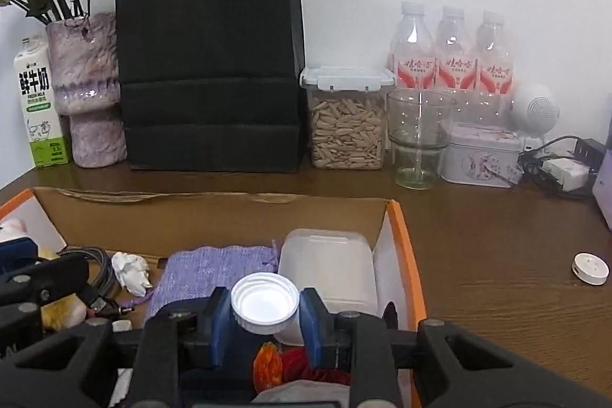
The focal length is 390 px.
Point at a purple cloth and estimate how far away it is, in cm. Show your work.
Position in the image: (211, 271)
Edges: (155, 288), (276, 245)
Span in the image = √((276 - 155)² + (288 - 245)²) = 128 px
Actual span ≈ 9.9 cm
Distance = focal length · actual span / span in the image = 390 · 9.9 / 128 = 30.2 cm
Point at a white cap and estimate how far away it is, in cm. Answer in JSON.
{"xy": [589, 268], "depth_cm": 25.9}
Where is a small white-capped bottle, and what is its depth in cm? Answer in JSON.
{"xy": [264, 306], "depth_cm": 13.8}
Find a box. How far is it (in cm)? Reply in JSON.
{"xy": [407, 244], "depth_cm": 21.3}
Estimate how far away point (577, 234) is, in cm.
32.2
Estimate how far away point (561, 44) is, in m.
0.438
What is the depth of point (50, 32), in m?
0.474
